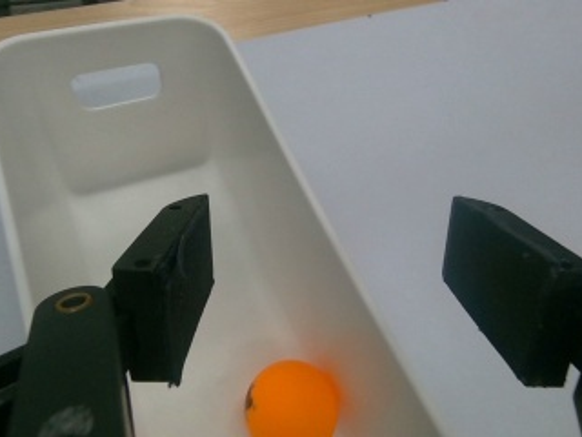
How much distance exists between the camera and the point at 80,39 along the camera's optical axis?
16.7 cm

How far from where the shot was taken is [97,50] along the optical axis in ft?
0.568

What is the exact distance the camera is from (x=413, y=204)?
0.267 metres

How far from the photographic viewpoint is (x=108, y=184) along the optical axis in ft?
0.751

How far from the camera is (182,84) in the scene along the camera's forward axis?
0.665 ft

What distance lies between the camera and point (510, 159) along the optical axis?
302 millimetres

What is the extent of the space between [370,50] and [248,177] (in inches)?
8.30

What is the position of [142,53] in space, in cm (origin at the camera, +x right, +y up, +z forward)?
(-6.9, 7.7, 18.3)

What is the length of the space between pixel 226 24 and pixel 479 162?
249mm

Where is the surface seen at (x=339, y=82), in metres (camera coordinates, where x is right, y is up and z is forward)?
(0.039, 0.109, 0.317)

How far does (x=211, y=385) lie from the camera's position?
0.194 metres

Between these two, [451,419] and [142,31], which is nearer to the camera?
[142,31]

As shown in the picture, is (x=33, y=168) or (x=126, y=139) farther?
(x=126, y=139)

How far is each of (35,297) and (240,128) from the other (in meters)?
0.110

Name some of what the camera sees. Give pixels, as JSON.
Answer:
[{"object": "orange ball", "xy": [291, 399]}]

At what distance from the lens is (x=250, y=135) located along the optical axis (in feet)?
0.581

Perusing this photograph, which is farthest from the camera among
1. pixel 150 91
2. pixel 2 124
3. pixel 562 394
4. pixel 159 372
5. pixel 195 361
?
pixel 150 91

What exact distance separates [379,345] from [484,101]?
0.907ft
